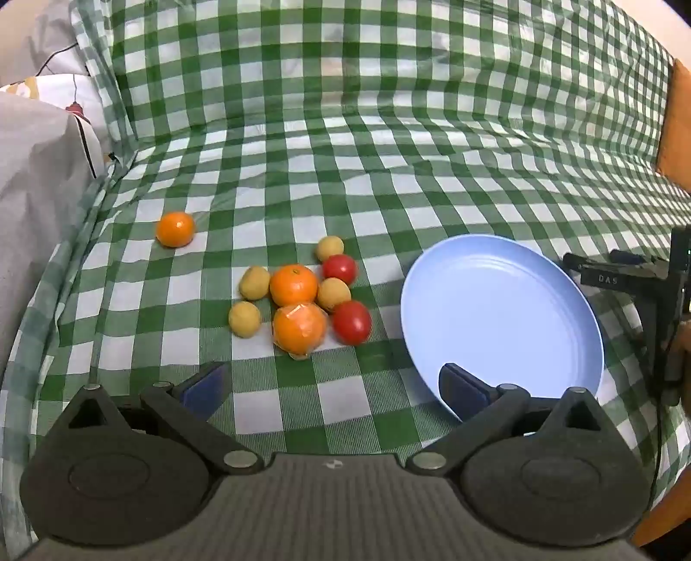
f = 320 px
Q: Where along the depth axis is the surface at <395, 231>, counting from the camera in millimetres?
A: 317
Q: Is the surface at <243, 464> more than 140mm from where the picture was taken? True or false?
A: false
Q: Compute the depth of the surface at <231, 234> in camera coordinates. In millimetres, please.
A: 302
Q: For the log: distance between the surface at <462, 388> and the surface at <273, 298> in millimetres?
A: 176
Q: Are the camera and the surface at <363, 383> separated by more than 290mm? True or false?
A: false
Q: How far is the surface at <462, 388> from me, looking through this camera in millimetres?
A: 108
